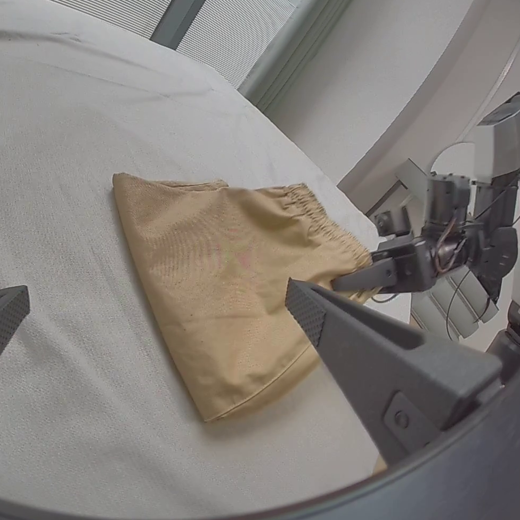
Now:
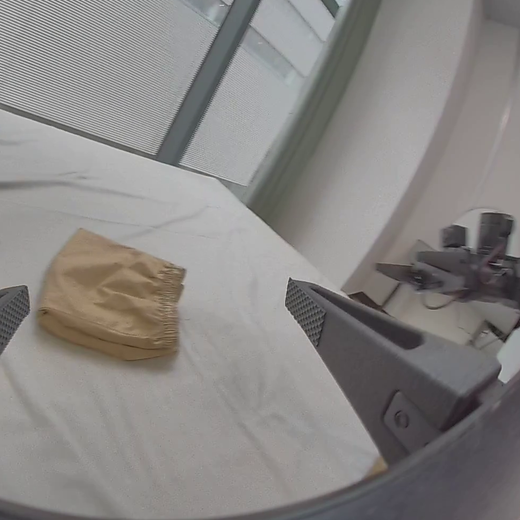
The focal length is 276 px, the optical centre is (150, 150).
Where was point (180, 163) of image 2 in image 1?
[176, 50]
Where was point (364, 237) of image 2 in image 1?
[357, 147]
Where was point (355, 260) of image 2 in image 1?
[345, 169]
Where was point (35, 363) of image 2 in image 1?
[22, 255]
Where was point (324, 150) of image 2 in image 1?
[326, 54]
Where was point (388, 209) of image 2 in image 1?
[384, 123]
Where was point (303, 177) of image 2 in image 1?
[301, 79]
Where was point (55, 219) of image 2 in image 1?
[44, 72]
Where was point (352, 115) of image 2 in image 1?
[360, 23]
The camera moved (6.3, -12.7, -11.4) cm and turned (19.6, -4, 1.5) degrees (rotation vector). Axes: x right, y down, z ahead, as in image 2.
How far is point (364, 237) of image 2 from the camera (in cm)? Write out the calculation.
In image 1: (357, 147)
Lens distortion: too large to triangulate
Depth ≈ 153.7 cm
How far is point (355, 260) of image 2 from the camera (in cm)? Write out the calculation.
In image 1: (345, 169)
Lens distortion: too large to triangulate
Depth ≈ 154.3 cm
